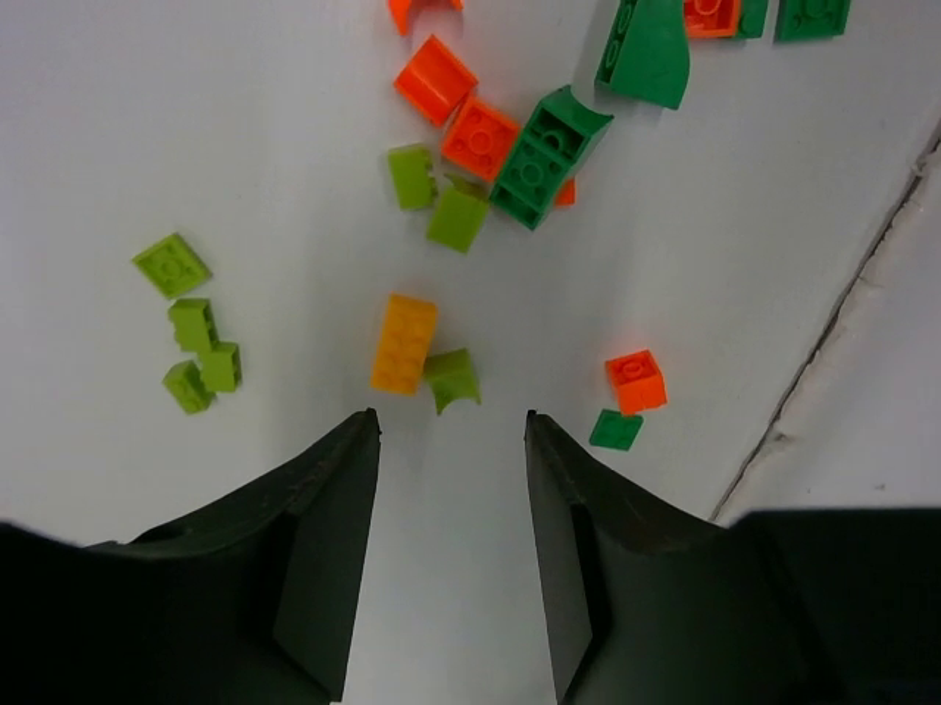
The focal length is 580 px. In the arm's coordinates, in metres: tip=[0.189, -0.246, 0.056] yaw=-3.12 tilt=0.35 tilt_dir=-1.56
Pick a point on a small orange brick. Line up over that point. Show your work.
Small orange brick: pixel (635, 375)
Going straight down, the gripper lands at: (454, 333)
Error right in the picture ~ 0.061 m
Error up in the picture ~ -0.012 m
Picture right, in the arm's axes = (cos(yaw), sin(yaw)) = (cos(-3.12), sin(-3.12)) = (-1.000, -0.022)
Picture up, in the arm's axes = (-sin(yaw), cos(yaw)) = (0.022, -1.000)
Move = error right * picture right + error up * picture up = 0.061 * (-1.000, -0.022) + (-0.012) * (0.022, -1.000) = (-0.061, 0.011) m
Target = tip + move = (0.189, -0.246) + (-0.061, 0.011) = (0.128, -0.235) m
Length of the move = sqrt((-0.061)**2 + 0.011**2) = 0.062 m
Already lined up (within 0.02 m)? 0.062 >= 0.02, so no
